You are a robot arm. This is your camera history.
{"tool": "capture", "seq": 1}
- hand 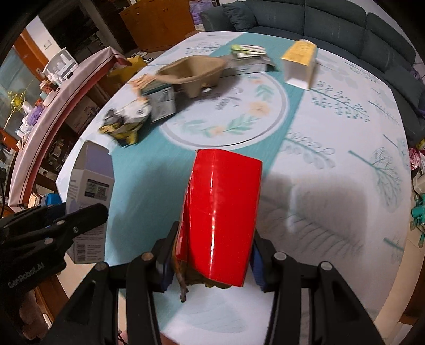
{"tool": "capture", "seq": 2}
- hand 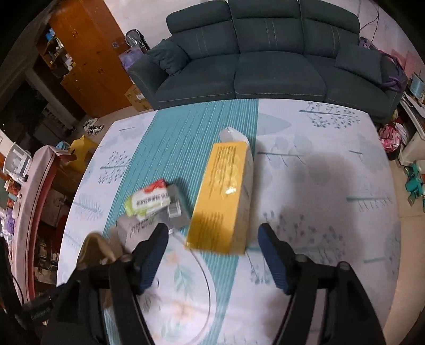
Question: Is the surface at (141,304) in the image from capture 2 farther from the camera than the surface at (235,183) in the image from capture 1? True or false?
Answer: true

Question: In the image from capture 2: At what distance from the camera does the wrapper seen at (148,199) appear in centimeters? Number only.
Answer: 18.7

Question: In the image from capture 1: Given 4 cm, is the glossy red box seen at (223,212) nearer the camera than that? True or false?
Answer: false

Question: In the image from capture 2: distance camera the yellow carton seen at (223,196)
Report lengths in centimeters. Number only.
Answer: 14.9

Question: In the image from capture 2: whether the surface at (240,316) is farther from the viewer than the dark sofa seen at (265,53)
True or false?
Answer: false

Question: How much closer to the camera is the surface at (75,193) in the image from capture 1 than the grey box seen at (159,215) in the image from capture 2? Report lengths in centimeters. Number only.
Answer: 9.0

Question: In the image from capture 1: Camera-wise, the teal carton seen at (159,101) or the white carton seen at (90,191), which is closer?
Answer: white carton

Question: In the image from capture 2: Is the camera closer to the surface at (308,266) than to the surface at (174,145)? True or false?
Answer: true

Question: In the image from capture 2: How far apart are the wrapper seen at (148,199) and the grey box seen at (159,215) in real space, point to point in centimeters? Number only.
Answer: 2.3

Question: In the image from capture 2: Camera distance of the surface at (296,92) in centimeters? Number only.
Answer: 74.0

